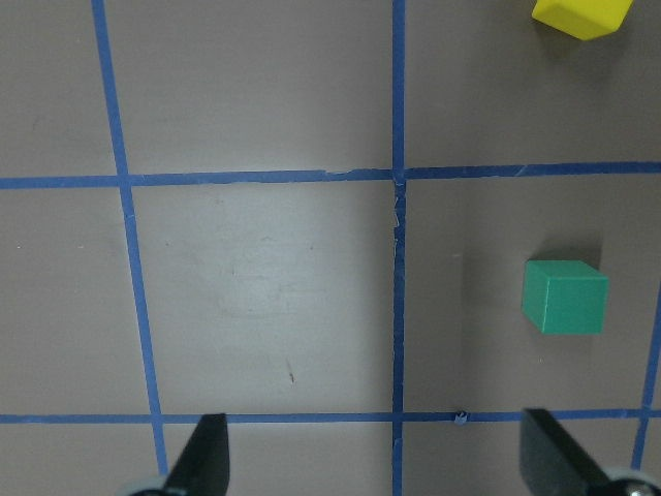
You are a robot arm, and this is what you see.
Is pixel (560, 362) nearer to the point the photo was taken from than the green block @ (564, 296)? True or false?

False.

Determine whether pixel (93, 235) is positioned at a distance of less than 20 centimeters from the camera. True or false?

False.

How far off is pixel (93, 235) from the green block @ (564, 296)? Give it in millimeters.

407 millimeters.

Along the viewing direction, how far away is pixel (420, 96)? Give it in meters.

0.394 meters.

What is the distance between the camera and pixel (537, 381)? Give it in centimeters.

46.0 centimeters.

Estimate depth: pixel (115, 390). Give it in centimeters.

47.4 centimeters.

